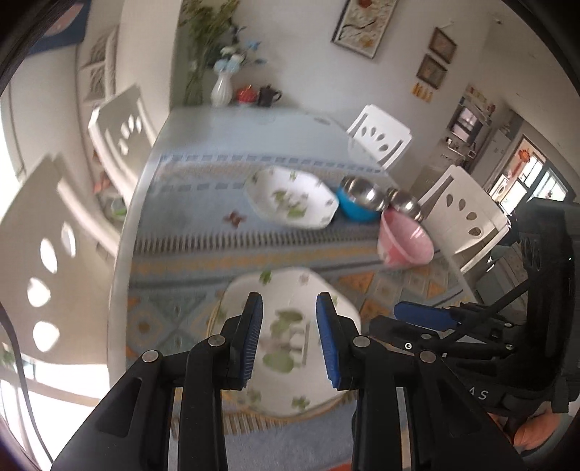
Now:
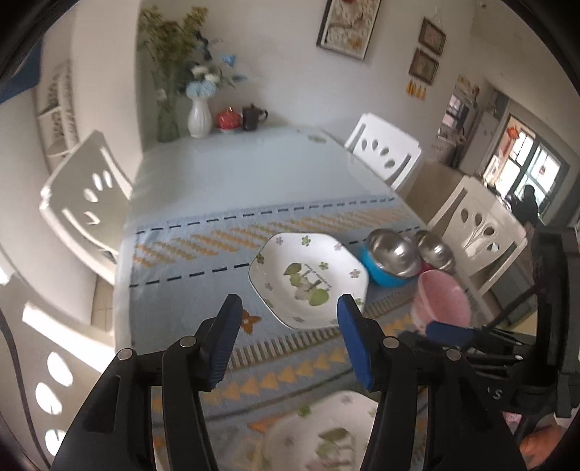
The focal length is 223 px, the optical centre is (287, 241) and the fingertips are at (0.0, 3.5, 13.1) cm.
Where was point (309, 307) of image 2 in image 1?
[286, 219]
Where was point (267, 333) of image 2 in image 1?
[249, 229]
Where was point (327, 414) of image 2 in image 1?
[285, 290]
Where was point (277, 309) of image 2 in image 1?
[260, 212]
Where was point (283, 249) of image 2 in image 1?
[273, 179]
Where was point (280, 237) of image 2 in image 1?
[272, 169]
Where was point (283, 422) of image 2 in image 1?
[243, 279]
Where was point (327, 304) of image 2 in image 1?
[301, 220]
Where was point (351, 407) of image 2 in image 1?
[308, 288]
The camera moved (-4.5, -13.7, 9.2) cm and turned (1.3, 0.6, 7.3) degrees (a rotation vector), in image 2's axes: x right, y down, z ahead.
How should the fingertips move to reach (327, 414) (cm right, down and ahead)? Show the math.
In image 1: (285, 290)
Lens distortion: too large to triangulate
Depth by eye: about 21.2 cm
Right of the camera: about 4.9 cm
Down from the camera: about 21.5 cm
From the fingertips = (right, down, depth) - fingertips = (4.9, 21.5, 21.2) - (0.0, 3.5, 13.1) = (4.9, 18.0, 8.1) cm
Between the fingers? no
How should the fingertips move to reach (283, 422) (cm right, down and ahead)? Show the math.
In image 1: (243, 279)
Lens distortion: too large to triangulate
Depth by eye: about 18.1 cm
Right of the camera: about -0.5 cm
Down from the camera: about 19.5 cm
From the fingertips = (right, down, depth) - fingertips = (-0.5, 19.5, 18.1) - (0.0, 3.5, 13.1) = (-0.5, 16.0, 5.0) cm
Between the fingers? no
